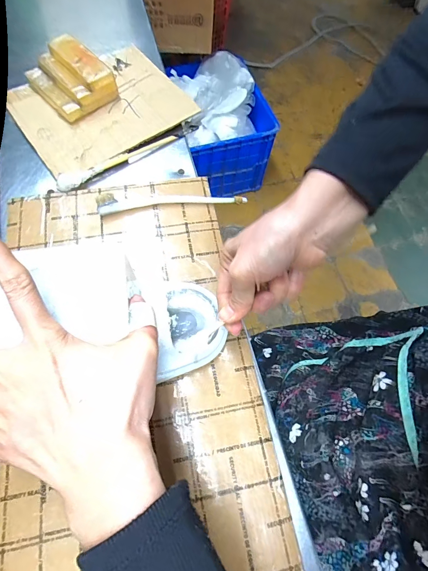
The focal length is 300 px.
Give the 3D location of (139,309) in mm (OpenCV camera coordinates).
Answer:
(-51, 17, 207)

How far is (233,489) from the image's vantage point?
25.7cm

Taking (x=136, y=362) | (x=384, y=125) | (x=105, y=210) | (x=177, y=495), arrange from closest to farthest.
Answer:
(x=177, y=495), (x=136, y=362), (x=384, y=125), (x=105, y=210)

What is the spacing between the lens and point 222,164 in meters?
1.153

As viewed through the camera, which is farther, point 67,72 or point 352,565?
point 67,72

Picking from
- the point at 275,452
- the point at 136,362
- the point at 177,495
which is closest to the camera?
the point at 177,495

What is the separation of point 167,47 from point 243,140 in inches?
16.26

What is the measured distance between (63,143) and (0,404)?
1.118 ft

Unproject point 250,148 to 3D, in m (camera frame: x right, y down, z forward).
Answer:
(0.133, -0.498, 1.107)

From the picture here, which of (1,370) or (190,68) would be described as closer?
(1,370)

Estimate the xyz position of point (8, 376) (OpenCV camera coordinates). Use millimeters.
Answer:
(-109, 49, 162)

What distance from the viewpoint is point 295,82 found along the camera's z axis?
1.650 metres

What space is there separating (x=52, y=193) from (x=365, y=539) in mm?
480

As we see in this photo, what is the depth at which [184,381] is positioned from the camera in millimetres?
286

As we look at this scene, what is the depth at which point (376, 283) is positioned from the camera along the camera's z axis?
4.073 ft

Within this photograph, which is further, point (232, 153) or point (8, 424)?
point (232, 153)

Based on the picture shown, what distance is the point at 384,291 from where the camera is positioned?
4.000 ft

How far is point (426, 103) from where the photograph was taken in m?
0.201

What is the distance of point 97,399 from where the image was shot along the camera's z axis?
0.162m

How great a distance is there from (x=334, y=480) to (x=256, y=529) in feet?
0.414

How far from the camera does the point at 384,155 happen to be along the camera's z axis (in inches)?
8.25

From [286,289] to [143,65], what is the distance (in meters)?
0.411

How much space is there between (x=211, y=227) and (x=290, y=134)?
1406 mm
